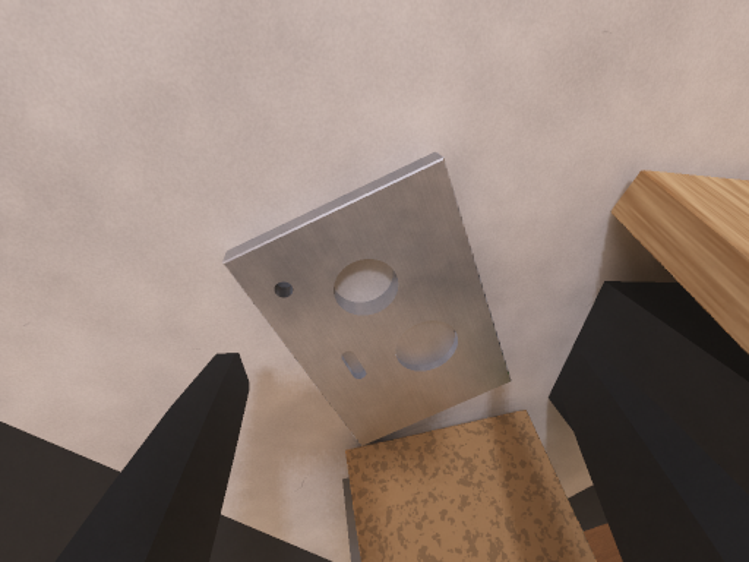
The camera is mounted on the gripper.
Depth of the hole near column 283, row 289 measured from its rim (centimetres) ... 0.6 centimetres
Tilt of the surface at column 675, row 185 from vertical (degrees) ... 16°
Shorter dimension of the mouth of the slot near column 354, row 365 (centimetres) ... 0.5 centimetres
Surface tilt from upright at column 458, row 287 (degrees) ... 90°
